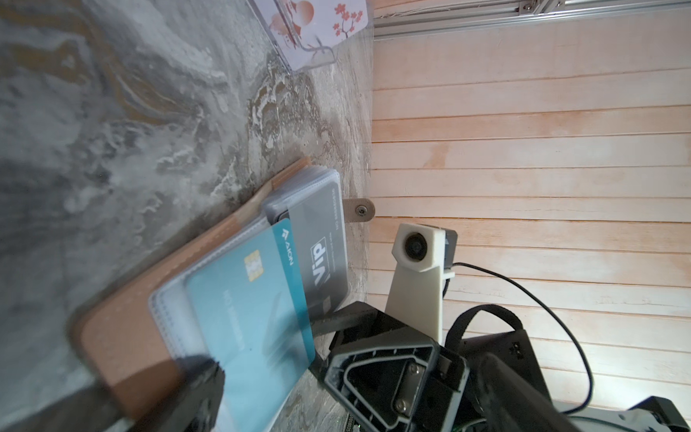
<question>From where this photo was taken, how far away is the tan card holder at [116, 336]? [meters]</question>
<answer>0.07</answer>
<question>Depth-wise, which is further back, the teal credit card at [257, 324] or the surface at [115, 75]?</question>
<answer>teal credit card at [257, 324]</answer>
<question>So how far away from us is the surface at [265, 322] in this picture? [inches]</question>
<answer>5</answer>
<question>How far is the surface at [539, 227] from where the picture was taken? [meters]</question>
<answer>0.64</answer>
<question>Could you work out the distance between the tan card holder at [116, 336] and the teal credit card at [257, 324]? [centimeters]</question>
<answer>5</answer>
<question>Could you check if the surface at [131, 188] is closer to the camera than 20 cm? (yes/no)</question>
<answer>Yes.</answer>
